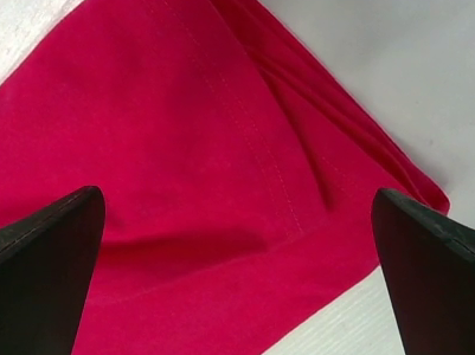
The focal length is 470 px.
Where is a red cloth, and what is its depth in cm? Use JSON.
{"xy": [171, 97], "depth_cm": 19.4}
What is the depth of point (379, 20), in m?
0.183
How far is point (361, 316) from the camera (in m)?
0.245
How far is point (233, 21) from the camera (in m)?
0.182
